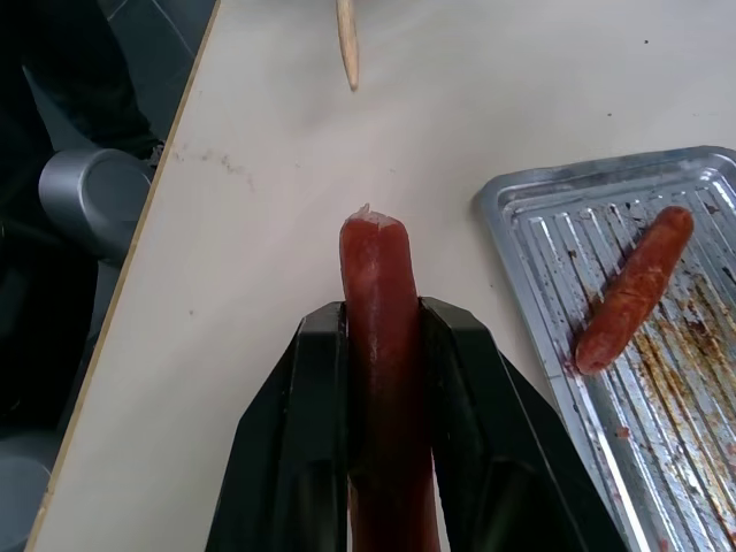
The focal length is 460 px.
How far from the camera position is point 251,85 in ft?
0.85

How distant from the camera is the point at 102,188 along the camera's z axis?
1.117 feet

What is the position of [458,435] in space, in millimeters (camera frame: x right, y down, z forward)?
(14, 23, 66)

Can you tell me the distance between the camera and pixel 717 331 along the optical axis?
0.19m

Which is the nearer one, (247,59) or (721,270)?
(721,270)

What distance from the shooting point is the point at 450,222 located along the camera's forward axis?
0.22 m

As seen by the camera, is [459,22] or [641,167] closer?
[641,167]

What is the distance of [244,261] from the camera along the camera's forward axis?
0.22 metres

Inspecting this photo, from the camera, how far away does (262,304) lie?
0.21 m

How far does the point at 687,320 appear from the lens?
0.19 m

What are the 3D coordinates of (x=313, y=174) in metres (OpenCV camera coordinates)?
(-0.025, -0.053, 0.237)

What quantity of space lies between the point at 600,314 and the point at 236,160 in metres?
0.19

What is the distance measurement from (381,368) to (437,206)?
15.8 centimetres

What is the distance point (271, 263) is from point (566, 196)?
145 mm

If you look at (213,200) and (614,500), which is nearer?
(614,500)

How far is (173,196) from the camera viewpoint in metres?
0.22

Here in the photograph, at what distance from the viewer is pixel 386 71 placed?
25.9 centimetres

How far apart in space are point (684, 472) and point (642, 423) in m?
0.02

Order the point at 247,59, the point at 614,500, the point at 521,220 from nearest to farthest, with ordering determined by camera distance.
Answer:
the point at 614,500, the point at 521,220, the point at 247,59

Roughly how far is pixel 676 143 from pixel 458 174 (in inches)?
4.53

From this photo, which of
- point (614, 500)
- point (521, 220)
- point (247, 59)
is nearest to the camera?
point (614, 500)

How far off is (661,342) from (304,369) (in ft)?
0.60

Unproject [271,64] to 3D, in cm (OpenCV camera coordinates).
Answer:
(-5.3, -12.4, 26.6)
